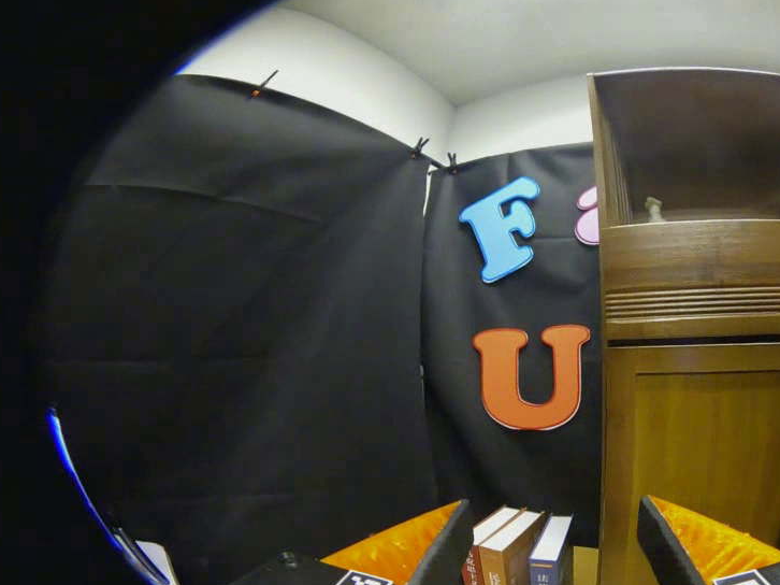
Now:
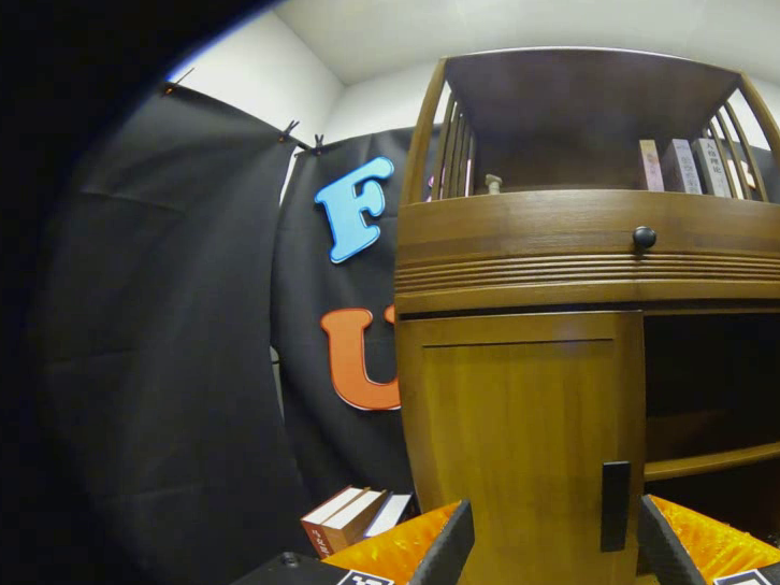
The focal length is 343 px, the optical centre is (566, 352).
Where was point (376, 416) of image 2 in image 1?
[526, 436]
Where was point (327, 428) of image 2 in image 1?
[471, 444]
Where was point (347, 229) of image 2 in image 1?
[497, 249]
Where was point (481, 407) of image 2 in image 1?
[690, 435]
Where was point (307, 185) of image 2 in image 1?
[448, 203]
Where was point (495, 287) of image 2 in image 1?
[708, 316]
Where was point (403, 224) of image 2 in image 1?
[604, 248]
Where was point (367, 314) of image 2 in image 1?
[523, 335]
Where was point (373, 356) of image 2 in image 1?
[527, 376]
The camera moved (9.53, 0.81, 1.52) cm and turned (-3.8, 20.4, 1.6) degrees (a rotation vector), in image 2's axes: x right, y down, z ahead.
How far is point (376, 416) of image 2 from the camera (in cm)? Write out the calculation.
In image 1: (526, 436)
Lens distortion: too large to triangulate
Depth by eye ≈ 77.7 cm
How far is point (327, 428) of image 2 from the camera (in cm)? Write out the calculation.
In image 1: (471, 444)
Lens distortion: too large to triangulate
Depth by eye ≈ 73.7 cm
